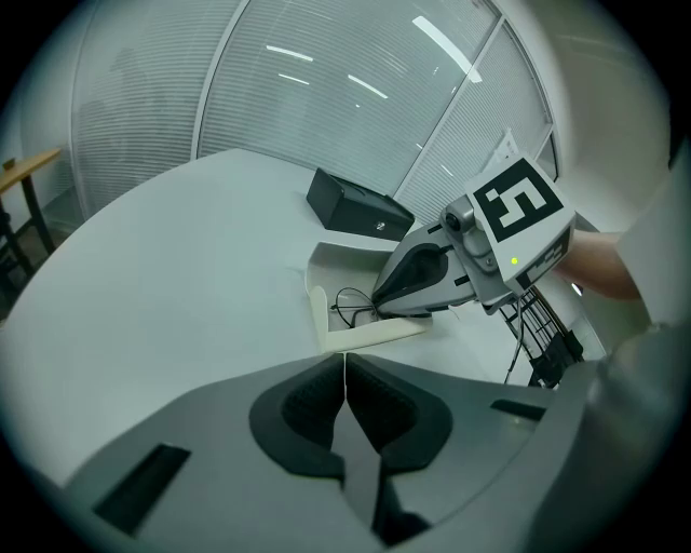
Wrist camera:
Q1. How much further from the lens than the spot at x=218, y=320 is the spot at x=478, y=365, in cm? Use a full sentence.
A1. The distance from the camera to the spot at x=478, y=365 exceeds that to the spot at x=218, y=320 by 9.9 centimetres.

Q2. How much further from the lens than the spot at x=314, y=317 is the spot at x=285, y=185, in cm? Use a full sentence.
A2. The distance from the camera to the spot at x=285, y=185 exceeds that to the spot at x=314, y=317 by 24.9 centimetres.

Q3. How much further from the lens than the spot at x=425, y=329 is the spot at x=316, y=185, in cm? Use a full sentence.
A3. The distance from the camera to the spot at x=316, y=185 exceeds that to the spot at x=425, y=329 by 13.7 centimetres.

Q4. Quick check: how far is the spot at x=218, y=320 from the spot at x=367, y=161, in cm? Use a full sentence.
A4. The actual distance between the spot at x=218, y=320 and the spot at x=367, y=161 is close to 92.2 centimetres.

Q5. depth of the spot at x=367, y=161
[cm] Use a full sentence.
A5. The spot at x=367, y=161 is at a depth of 75.0 centimetres.

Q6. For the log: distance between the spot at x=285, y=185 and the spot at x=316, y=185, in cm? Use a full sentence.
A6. The segment joining the spot at x=285, y=185 and the spot at x=316, y=185 has a length of 13.2 centimetres.

